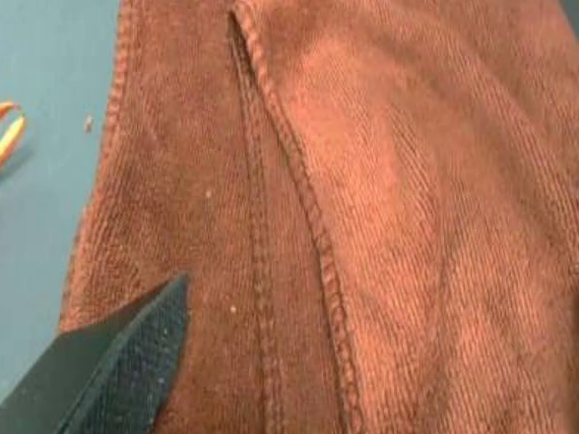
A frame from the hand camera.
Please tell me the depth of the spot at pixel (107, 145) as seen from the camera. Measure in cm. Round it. 15 cm
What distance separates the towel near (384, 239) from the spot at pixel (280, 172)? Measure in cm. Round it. 4 cm
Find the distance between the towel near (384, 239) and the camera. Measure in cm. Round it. 13 cm
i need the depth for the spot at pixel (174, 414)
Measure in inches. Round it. 4 in
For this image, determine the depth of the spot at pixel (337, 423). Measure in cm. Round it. 11 cm
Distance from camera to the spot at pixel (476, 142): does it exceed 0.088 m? yep
